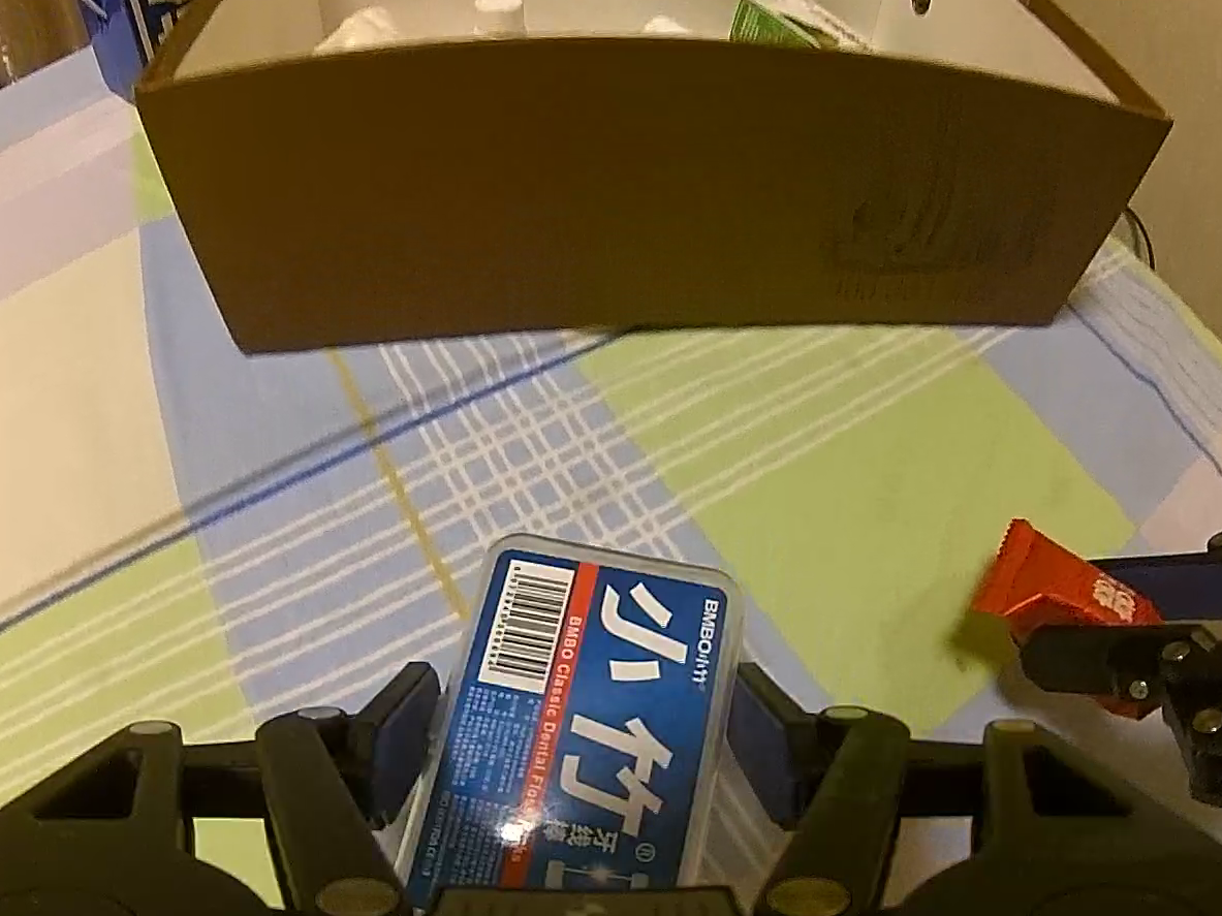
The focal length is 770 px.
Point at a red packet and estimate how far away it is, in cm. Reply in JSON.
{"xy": [1036, 583], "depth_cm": 17.4}
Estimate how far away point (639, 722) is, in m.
0.136
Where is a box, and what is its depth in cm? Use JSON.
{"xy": [583, 174], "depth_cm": 21.3}
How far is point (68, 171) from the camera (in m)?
0.333
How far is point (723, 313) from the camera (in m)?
0.274
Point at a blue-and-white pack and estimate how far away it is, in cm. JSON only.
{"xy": [571, 770], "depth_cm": 13.2}
